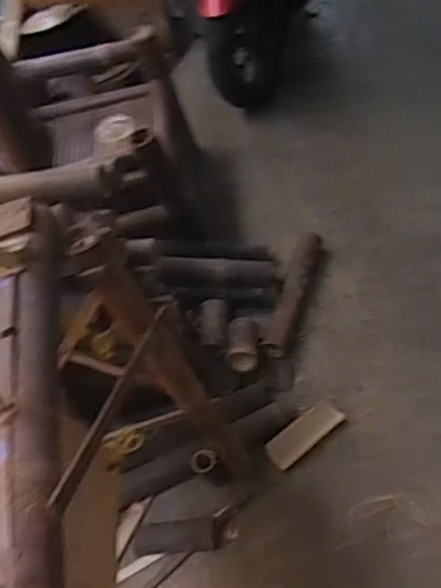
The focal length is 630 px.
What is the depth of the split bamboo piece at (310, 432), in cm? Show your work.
Opposite edges: (271, 461), (334, 407)
True size ~ 21.3 cm
Size in pixels = sqrt((334 - 271)**2 + (461 - 407)**2) = 83 px
Depth = focal length * true size / size in pixels = 630 * 21.3 / 83 = 161.7 cm
